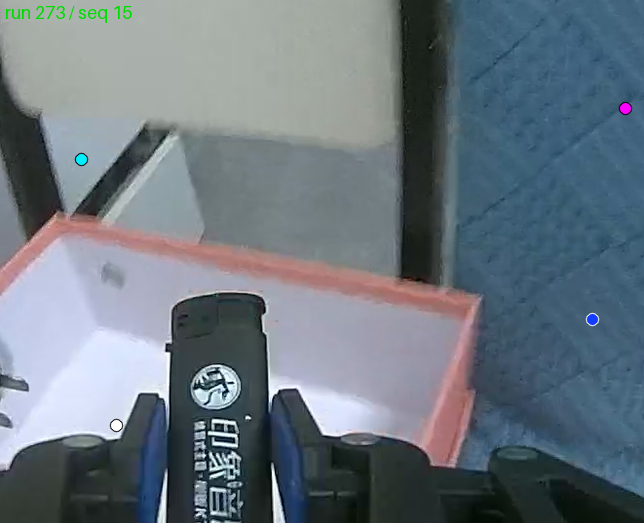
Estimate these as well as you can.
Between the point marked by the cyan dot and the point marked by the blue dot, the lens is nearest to the point marked by the blue dot.
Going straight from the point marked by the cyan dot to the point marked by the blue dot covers 0.638 metres.
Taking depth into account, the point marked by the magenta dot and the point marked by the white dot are 0.391 metres apart.
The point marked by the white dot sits 0.497 metres from the camera.
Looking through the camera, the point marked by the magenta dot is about 0.331 metres away.
